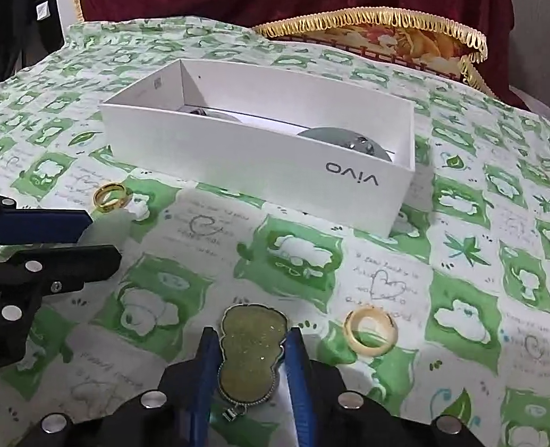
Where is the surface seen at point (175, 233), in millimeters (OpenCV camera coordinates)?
(-50, 4, 161)

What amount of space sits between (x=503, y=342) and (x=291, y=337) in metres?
0.11

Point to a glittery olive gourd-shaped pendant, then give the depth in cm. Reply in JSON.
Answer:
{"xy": [251, 354], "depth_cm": 11.6}

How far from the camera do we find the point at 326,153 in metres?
0.15

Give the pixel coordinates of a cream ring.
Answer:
(371, 329)

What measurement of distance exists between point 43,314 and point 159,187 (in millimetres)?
99

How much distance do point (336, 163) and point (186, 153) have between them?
0.09 metres

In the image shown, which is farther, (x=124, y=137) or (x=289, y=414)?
(x=124, y=137)

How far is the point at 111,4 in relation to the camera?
17.39 inches

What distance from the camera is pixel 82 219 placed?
5.96 inches

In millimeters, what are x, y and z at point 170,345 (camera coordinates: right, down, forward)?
(-42, 48, 119)

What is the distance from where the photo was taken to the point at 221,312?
13.2 centimetres

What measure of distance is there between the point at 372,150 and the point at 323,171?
75 millimetres

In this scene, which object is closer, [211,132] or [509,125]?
[211,132]

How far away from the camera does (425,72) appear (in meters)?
0.40

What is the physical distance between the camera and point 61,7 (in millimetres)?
462

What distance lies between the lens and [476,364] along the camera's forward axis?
4.64 inches

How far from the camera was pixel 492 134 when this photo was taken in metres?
0.29

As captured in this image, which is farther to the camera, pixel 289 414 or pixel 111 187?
pixel 111 187
